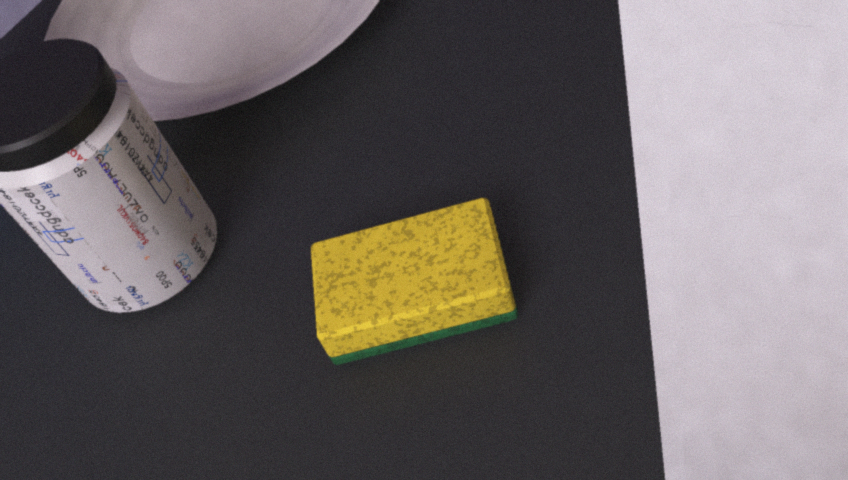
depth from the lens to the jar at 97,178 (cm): 41
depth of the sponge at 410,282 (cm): 42
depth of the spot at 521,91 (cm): 51
